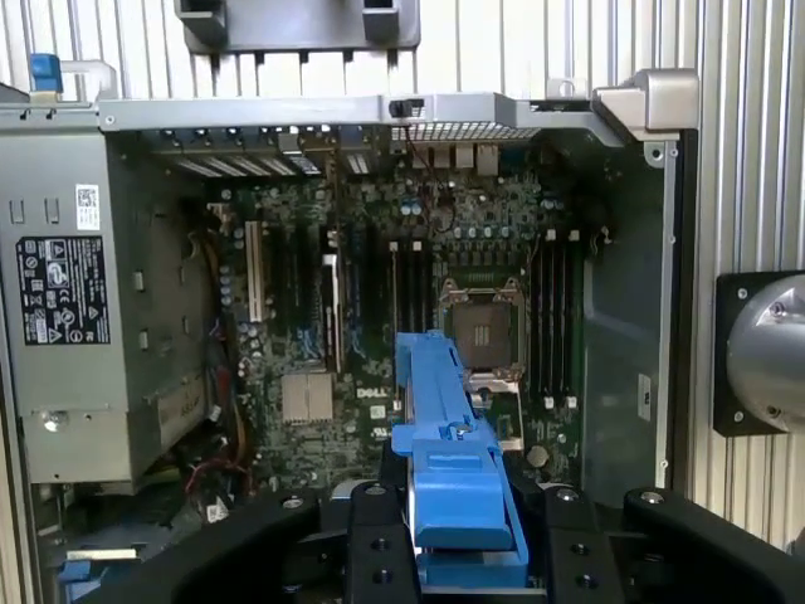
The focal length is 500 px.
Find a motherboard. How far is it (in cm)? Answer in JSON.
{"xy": [336, 264], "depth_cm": 37.2}
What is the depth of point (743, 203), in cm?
46.3
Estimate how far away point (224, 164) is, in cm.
36.8
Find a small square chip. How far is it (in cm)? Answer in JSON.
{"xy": [482, 326], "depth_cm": 45.0}
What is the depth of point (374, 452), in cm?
46.4
